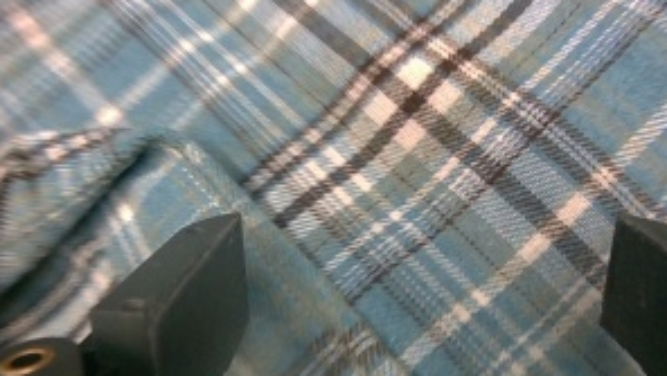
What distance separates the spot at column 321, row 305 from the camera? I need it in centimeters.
11.3 centimeters.
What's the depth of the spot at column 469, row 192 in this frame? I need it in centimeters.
11.8 centimeters.
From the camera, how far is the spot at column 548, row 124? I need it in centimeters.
12.2 centimeters.
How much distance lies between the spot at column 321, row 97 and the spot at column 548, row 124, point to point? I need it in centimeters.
6.1 centimeters.
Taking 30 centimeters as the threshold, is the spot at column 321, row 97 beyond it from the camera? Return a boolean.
False
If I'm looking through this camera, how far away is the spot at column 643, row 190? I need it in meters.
0.111 meters.
